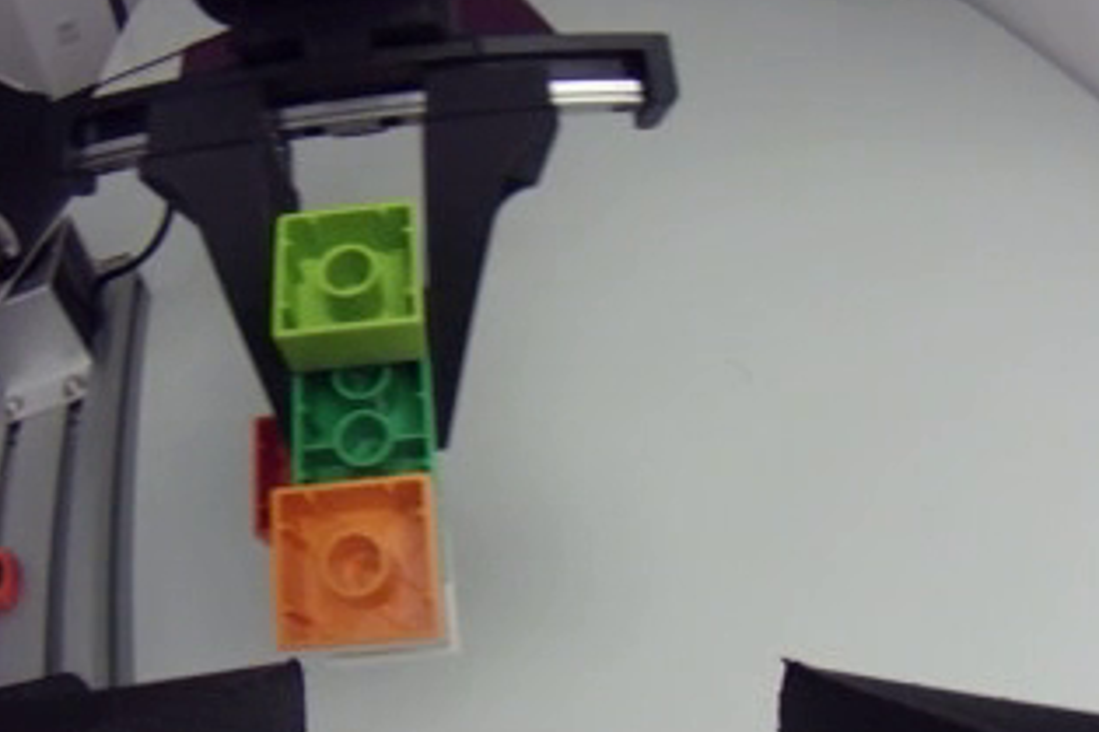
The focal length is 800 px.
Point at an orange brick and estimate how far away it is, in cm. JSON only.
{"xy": [355, 530], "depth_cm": 14.8}
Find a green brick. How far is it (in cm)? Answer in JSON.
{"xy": [348, 274], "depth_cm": 16.9}
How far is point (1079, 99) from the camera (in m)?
0.604
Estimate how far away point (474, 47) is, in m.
0.166
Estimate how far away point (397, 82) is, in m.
0.171
